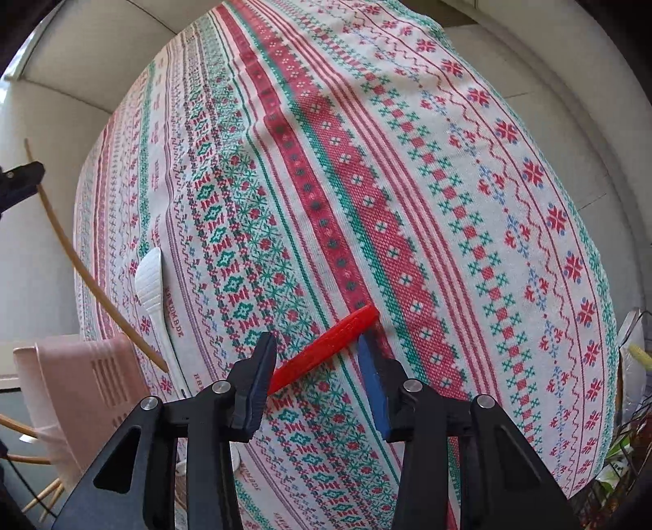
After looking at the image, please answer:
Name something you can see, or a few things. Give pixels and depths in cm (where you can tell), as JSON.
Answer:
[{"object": "pink slotted container", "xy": [82, 391]}, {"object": "red utensil", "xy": [326, 351], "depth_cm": 12.3}, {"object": "white spoon", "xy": [152, 281], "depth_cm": 17.8}, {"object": "chopstick", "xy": [102, 297]}]

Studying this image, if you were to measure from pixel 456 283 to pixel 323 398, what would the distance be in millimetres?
94

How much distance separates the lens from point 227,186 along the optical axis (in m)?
0.157

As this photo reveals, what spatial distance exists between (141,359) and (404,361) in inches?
9.14

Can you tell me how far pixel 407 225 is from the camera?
0.385ft

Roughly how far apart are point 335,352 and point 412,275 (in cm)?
5.6

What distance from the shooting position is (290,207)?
0.456ft

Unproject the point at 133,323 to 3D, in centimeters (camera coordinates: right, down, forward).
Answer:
(-18.1, 4.7, 19.3)

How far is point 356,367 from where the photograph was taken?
0.409ft

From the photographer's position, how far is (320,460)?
0.420 ft

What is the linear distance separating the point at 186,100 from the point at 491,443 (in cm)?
33.6

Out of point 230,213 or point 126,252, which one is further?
point 126,252

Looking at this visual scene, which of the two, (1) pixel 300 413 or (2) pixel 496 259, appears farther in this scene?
(1) pixel 300 413

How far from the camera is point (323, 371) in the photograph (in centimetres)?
13.0

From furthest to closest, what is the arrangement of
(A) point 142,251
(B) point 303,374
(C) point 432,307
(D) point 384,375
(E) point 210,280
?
1. (A) point 142,251
2. (E) point 210,280
3. (B) point 303,374
4. (C) point 432,307
5. (D) point 384,375

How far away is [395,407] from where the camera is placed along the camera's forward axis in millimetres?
70

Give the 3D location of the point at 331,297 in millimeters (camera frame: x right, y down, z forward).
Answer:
(7, 11, 130)

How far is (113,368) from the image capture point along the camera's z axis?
0.165 m
